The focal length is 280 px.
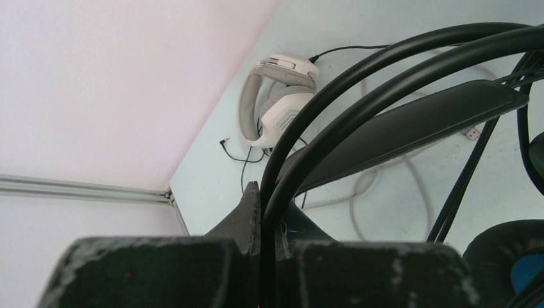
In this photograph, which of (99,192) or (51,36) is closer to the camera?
(51,36)

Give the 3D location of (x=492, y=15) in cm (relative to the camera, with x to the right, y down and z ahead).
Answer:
(29.1, -18.6, 36.5)

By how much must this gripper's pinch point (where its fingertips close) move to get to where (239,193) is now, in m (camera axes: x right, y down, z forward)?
(-0.074, 0.069, 0.464)

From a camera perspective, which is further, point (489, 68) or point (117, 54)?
point (117, 54)

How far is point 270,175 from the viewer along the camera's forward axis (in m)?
0.109

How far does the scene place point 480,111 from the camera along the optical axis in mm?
90

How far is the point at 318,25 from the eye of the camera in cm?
55.9

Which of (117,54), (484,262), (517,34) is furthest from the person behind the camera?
(117,54)

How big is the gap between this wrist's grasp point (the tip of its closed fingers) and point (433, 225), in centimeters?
30.9

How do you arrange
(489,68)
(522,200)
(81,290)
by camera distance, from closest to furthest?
1. (81,290)
2. (522,200)
3. (489,68)

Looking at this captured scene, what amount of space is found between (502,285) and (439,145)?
0.258m

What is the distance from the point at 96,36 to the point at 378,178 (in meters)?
0.566

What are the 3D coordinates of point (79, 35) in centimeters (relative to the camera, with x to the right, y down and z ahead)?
(-35.7, -21.8, 50.0)

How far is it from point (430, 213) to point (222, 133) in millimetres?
492

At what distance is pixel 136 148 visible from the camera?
704mm

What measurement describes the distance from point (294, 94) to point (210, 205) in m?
0.365

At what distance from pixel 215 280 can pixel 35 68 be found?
65.5cm

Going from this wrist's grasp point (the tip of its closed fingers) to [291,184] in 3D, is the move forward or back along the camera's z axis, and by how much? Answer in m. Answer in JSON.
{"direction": "back", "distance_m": 0.060}

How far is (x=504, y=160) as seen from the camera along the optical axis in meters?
0.327

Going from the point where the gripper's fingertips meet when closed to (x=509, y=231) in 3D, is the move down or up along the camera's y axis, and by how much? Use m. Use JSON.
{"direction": "down", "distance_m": 0.032}

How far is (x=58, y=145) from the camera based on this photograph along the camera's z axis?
0.600 metres

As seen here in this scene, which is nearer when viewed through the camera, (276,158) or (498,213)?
(276,158)

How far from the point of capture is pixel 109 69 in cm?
56.1

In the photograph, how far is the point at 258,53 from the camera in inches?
26.17

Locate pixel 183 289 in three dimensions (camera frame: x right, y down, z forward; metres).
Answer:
(-0.010, 0.015, 0.031)

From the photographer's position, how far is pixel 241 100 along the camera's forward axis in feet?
1.970

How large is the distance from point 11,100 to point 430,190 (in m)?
0.729
